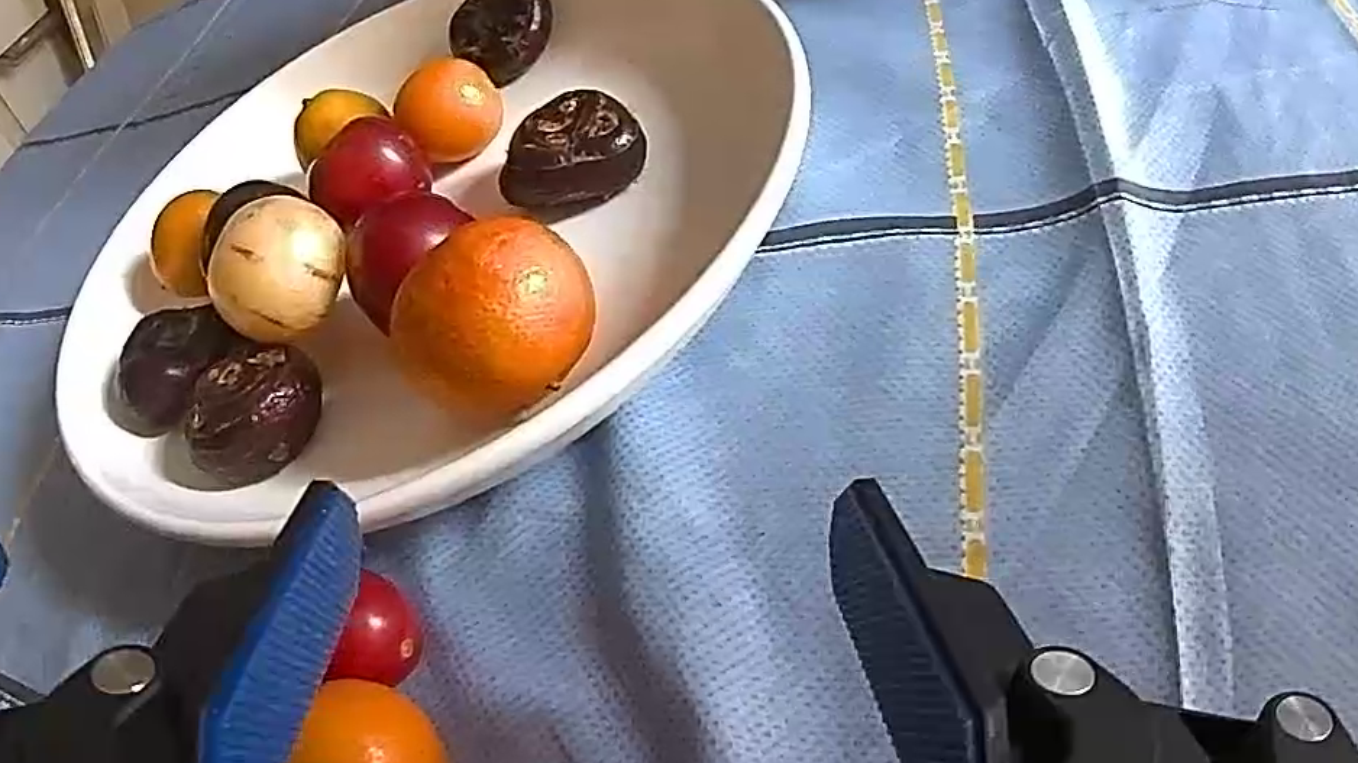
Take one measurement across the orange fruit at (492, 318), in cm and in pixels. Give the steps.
True span ≈ 4.5 cm
Opposite edges: (423, 389), (567, 244)
Span in the image = √((567 - 423)² + (389 - 244)²) = 204 px
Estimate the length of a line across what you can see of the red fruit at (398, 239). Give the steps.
True span ≈ 3.5 cm
Opposite edges: (354, 299), (433, 193)
Span in the image = √((433 - 354)² + (299 - 193)²) = 132 px
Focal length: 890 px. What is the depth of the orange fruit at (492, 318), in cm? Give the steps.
Depth = focal length × true span / span in the image = 890 × 4.5 / 204 = 19.6 cm
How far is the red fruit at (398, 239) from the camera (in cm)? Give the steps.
Depth = focal length × true span / span in the image = 890 × 3.5 / 132 = 23.6 cm
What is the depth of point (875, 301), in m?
0.213
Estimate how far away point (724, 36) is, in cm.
27.7
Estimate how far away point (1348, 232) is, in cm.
16.7
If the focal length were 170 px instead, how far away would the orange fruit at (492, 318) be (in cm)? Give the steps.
Depth = focal length × true span / span in the image = 170 × 4.5 / 204 = 3.8 cm
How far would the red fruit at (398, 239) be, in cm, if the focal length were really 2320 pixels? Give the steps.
Depth = focal length × true span / span in the image = 2320 × 3.5 / 132 = 61.5 cm
